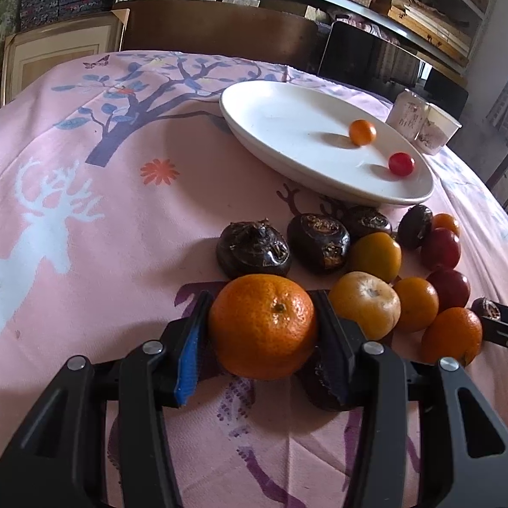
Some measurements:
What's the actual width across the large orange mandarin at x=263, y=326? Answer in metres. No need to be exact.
around 0.04 metres
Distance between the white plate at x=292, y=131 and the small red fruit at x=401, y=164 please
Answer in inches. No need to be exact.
around 5 inches
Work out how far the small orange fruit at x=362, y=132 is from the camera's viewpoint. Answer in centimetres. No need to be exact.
around 29 centimetres
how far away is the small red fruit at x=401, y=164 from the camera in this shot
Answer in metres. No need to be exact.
around 0.26 metres
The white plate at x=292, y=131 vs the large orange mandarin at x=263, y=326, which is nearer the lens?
the large orange mandarin
